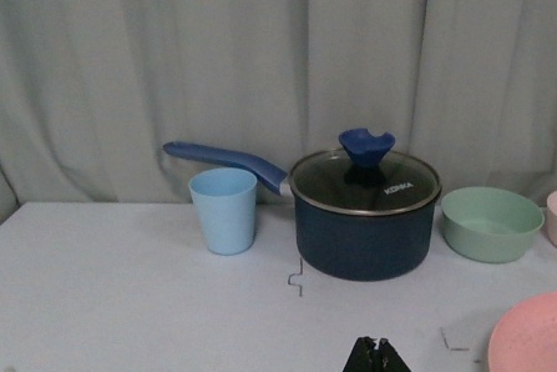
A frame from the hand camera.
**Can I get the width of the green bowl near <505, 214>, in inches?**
Roughly 4.4 in

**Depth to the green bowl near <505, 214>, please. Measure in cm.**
Roughly 62.8 cm

